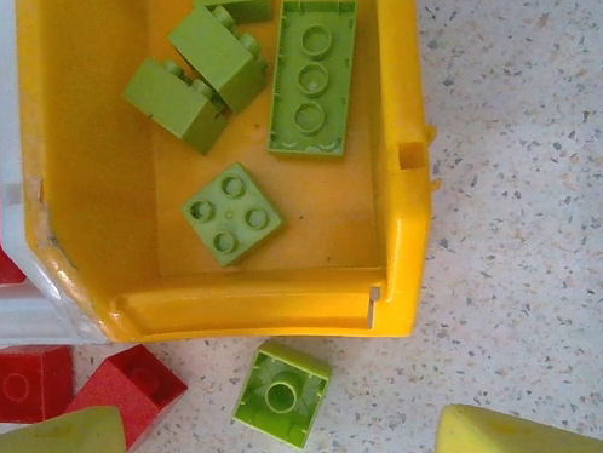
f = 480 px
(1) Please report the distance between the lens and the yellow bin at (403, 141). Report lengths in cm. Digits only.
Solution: 13.1
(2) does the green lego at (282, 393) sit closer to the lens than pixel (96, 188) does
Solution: no
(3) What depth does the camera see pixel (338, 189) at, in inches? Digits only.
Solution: 8.1
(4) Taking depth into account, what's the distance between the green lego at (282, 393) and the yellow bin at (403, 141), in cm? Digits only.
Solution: 11.6
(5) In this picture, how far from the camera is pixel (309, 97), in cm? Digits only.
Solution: 20.2
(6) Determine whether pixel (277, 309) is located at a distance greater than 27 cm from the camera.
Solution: no
